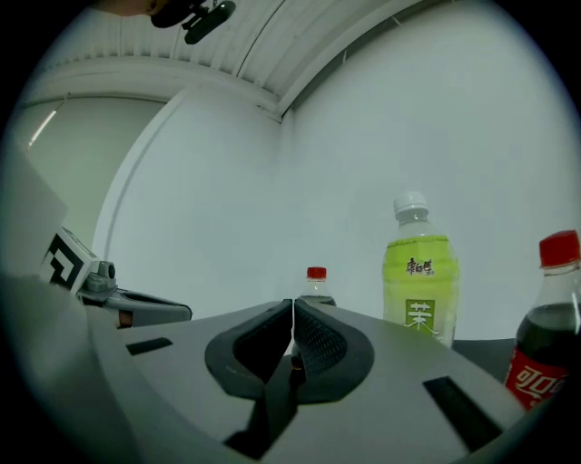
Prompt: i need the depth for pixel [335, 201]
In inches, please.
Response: 22.2in

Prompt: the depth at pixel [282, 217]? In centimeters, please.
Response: 83.9cm

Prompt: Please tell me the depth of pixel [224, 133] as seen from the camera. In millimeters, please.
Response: 835mm

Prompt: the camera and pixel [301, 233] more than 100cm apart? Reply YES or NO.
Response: NO

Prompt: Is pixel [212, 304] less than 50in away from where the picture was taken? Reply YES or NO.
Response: YES

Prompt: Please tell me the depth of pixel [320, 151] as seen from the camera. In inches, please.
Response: 27.7in

